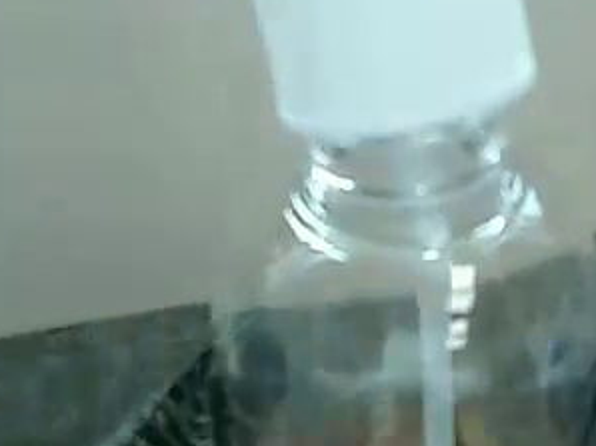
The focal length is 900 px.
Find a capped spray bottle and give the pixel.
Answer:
(417, 271)

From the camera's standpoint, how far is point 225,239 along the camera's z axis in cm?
31.5

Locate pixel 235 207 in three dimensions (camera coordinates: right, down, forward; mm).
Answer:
(-21, -5, 308)

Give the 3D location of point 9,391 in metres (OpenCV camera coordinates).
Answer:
(-0.095, 0.056, 0.324)

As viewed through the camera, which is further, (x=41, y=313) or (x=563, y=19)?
(x=41, y=313)

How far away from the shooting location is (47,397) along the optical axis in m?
0.320

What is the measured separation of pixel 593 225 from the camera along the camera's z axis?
33.0 cm

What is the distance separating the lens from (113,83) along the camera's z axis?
0.274 m

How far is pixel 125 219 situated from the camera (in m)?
0.306

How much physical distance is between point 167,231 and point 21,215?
4.4 centimetres

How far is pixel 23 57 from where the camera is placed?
26.6 centimetres

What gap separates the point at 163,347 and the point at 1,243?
0.208 ft

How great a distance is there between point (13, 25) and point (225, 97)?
0.060 metres

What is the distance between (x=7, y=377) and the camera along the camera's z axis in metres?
0.329

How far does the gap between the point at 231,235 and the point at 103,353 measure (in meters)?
0.062

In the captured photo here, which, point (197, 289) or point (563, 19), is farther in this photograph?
point (197, 289)

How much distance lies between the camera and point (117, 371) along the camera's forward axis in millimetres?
323
